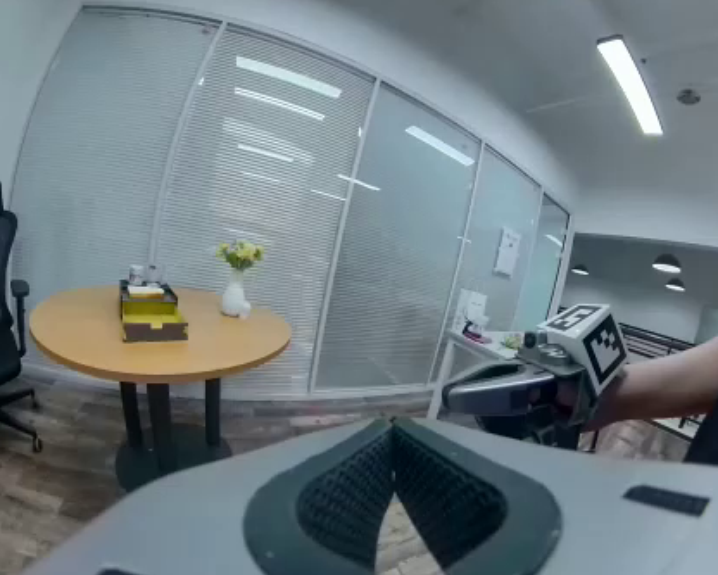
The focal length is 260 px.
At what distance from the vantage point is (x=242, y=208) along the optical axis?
4.803 feet

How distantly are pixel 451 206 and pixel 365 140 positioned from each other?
879 mm

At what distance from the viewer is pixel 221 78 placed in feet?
4.031

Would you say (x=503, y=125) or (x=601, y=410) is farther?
(x=503, y=125)

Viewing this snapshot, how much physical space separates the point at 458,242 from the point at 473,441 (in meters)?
2.223

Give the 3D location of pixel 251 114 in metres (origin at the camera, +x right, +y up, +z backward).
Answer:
(-0.666, 1.028, -1.352)

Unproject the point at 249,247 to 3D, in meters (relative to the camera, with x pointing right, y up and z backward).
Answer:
(-0.482, 0.172, -1.104)

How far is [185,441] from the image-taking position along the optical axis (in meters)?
1.161

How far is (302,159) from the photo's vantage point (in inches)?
60.06

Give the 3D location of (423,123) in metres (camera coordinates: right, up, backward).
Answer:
(0.478, 1.267, -1.761)

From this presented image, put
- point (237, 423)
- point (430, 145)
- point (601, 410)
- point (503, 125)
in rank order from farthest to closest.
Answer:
point (503, 125) > point (430, 145) > point (237, 423) > point (601, 410)

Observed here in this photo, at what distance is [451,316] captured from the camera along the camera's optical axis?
2.243 metres

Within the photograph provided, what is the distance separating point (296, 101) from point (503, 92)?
2.030 m

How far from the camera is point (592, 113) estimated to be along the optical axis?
1839mm

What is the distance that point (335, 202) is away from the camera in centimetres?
166.3

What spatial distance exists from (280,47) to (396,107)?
0.896m

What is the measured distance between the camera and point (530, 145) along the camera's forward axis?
2266mm

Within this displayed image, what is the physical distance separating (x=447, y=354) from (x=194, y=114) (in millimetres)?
2180

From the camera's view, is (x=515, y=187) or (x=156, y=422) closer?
(x=156, y=422)

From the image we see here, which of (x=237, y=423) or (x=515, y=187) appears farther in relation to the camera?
(x=515, y=187)

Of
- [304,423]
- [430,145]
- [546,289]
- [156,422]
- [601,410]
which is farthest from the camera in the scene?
[546,289]

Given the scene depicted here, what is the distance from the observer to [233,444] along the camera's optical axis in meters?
1.280

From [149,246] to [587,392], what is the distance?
183.8 cm
